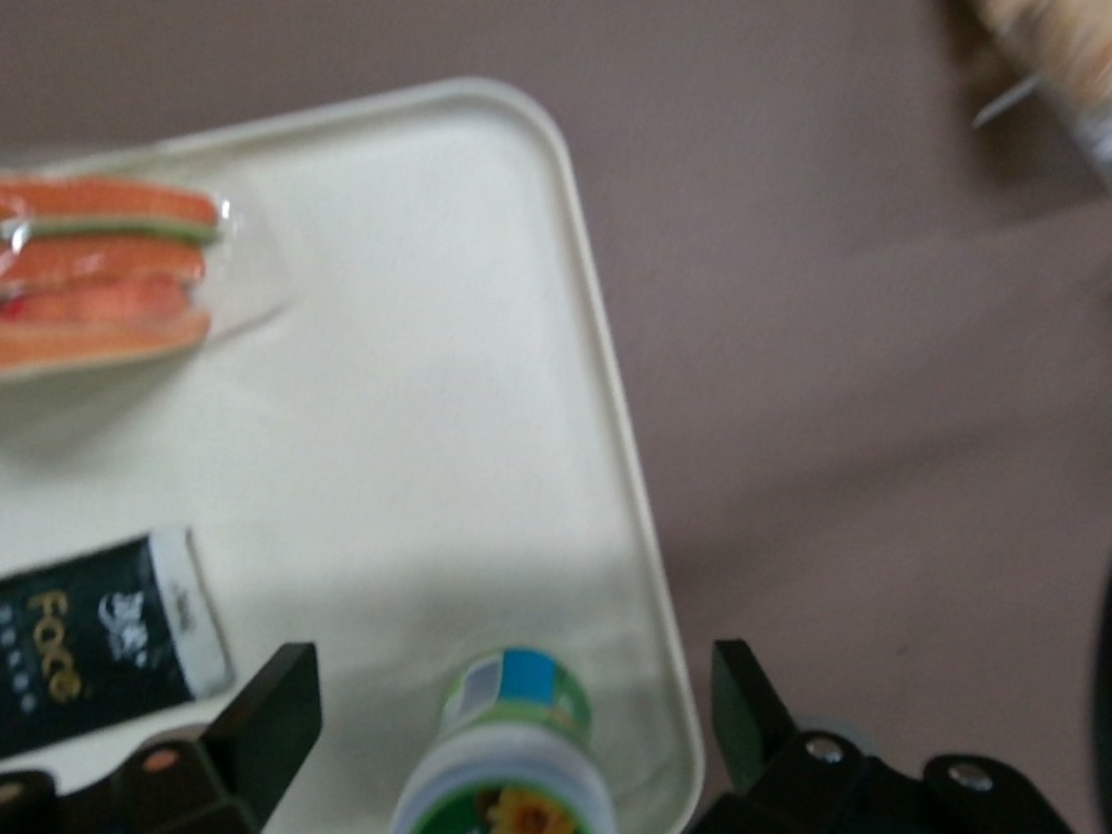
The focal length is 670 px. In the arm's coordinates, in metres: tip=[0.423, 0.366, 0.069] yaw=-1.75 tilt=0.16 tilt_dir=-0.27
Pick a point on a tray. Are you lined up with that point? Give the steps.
Tray: at (395, 461)
Where the gripper would land: (533, 579)
Error right in the picture ≈ -0.047 m
Error up in the picture ≈ 0.041 m
Picture right, in the arm's axes = (cos(yaw), sin(yaw)) = (cos(-1.75), sin(-1.75)) = (-0.178, -0.984)
Picture up, in the arm's axes = (-sin(yaw), cos(yaw)) = (0.984, -0.178)
Move = error right · picture right + error up · picture up = -0.047 · (-0.178, -0.984) + 0.041 · (0.984, -0.178) = (0.049, 0.039) m
Goal = tip + move = (0.423, 0.366) + (0.049, 0.039) = (0.472, 0.405) m
Distance to move = √(0.049² + 0.039²) = 0.063 m
Lined up (within 0.02 m)? 0.063 ≥ 0.02, so no
